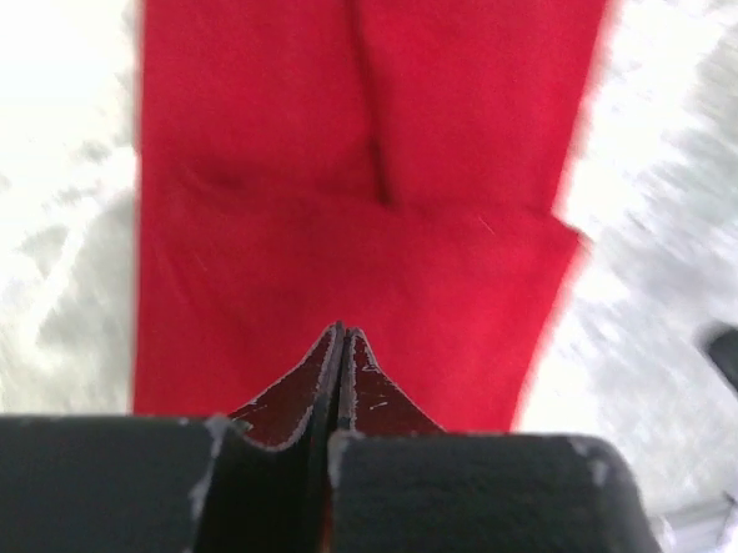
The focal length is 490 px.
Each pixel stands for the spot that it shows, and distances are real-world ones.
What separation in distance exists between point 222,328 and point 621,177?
278mm

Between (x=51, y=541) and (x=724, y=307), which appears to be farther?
(x=724, y=307)

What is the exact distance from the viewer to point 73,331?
0.195 meters

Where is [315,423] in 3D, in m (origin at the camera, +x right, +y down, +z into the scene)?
(-0.008, 0.023, 0.077)

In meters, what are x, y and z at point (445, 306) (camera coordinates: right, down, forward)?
(0.040, 0.016, 0.259)

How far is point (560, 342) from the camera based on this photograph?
34.8cm

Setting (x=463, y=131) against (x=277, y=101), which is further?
(x=463, y=131)

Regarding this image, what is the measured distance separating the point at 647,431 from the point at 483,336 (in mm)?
276

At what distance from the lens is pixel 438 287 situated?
253mm

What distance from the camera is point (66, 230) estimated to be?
184mm

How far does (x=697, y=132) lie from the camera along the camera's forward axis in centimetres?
35.8

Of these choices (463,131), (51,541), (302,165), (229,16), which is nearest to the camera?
(51,541)

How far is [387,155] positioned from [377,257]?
48 mm

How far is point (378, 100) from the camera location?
0.721 feet

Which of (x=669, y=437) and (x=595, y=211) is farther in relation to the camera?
(x=669, y=437)

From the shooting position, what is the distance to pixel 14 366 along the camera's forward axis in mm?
188

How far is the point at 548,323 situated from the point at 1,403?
0.284 m

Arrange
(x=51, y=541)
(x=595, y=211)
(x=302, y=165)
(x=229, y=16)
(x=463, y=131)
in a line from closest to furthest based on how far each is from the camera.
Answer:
(x=51, y=541) → (x=229, y=16) → (x=302, y=165) → (x=463, y=131) → (x=595, y=211)

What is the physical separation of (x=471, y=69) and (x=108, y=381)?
0.220m

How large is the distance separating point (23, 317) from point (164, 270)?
54 millimetres

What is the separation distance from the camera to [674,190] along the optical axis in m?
0.364

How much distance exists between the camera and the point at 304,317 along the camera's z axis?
8.96 inches

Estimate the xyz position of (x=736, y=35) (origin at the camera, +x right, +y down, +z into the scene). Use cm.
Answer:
(26.2, -17.2, 34.8)
